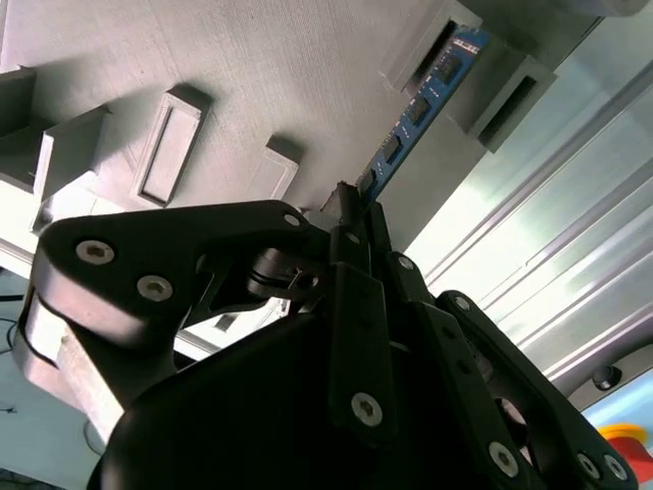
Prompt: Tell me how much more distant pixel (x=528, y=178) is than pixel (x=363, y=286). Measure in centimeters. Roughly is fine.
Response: Roughly 10 cm.

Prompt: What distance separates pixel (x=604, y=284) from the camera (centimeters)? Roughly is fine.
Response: 23 cm from the camera.

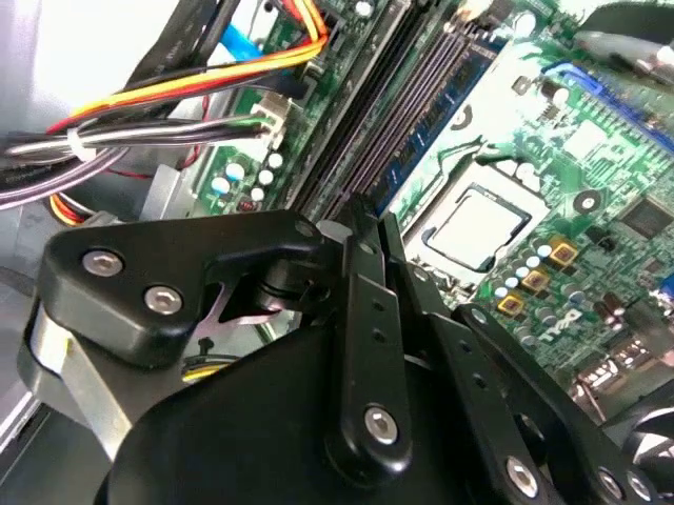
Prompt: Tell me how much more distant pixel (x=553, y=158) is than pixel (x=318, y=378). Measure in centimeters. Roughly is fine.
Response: Roughly 10 cm.

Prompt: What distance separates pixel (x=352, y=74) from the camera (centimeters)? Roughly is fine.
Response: 16 cm from the camera.

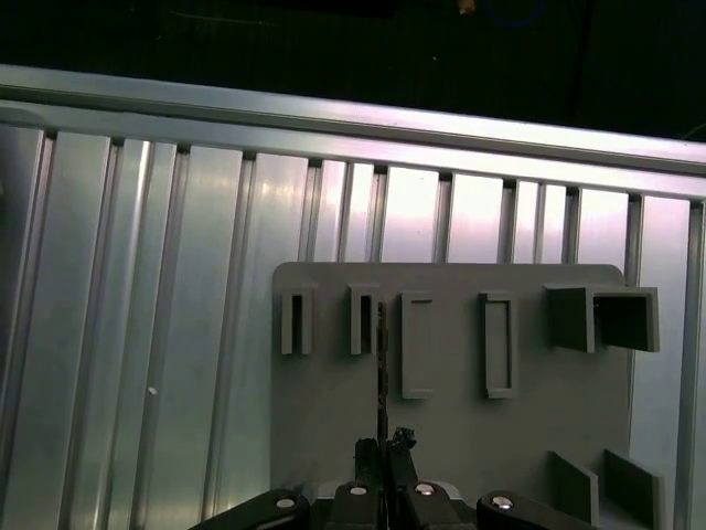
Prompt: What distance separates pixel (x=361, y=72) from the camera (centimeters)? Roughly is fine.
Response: 106 cm from the camera.

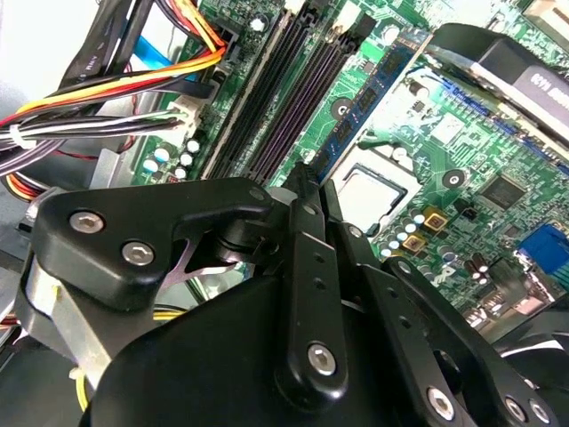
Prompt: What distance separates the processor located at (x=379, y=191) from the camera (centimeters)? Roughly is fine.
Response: 19 cm from the camera.

